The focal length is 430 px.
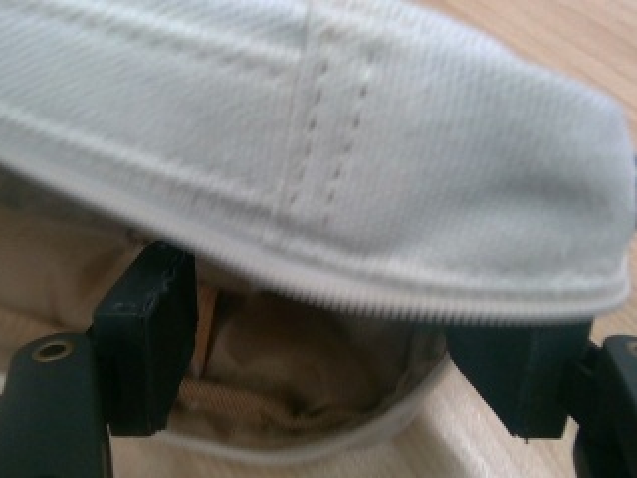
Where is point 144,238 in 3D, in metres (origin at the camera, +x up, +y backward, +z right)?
(0.000, -0.131, -0.055)

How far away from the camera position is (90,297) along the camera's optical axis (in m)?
0.12

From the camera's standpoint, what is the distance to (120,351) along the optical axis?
0.212 feet

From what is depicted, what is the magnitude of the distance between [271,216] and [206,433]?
0.08 m

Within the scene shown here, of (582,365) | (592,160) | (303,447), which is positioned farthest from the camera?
(303,447)

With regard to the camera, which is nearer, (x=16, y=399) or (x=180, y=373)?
(x=16, y=399)

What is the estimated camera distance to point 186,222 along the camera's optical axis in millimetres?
65

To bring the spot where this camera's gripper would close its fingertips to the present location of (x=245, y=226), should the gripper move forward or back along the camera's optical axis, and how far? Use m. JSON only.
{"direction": "back", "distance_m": 0.050}

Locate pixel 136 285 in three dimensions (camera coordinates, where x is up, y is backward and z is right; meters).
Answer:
(-0.008, -0.073, -0.032)

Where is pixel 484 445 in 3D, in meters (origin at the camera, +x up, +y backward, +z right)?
(-0.054, -0.117, 0.043)

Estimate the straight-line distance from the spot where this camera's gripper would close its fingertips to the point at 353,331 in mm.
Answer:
25

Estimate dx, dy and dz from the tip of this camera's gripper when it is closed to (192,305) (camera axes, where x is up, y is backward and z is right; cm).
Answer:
(-0.8, 2.3, -2.5)

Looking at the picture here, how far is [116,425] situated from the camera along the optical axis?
0.219ft

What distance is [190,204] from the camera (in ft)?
0.21

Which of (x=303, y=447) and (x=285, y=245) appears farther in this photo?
(x=303, y=447)

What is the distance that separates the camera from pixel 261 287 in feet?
0.41

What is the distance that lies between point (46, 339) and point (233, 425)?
5.9 cm

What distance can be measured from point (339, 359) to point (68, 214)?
0.10m

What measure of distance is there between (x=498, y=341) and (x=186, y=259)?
0.199 ft

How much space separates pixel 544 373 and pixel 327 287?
40mm

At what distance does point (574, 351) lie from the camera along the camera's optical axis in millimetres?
72

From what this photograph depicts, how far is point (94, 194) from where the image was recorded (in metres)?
0.07

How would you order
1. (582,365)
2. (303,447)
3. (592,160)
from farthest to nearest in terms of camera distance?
(303,447) > (582,365) > (592,160)

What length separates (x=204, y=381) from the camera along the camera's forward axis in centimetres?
11.5

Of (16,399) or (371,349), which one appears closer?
(16,399)

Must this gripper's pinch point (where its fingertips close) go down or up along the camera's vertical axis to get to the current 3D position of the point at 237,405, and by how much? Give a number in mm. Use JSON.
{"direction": "down", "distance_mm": 37}

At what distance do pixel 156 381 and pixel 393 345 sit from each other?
2.83 inches
